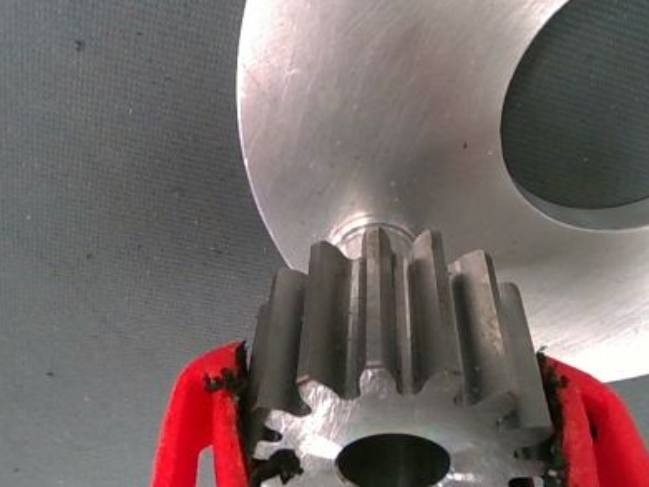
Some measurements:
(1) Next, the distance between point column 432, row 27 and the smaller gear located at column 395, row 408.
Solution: About 0.060 metres
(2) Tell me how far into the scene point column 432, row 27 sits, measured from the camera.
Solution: About 0.104 metres
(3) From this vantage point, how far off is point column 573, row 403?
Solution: About 0.081 metres
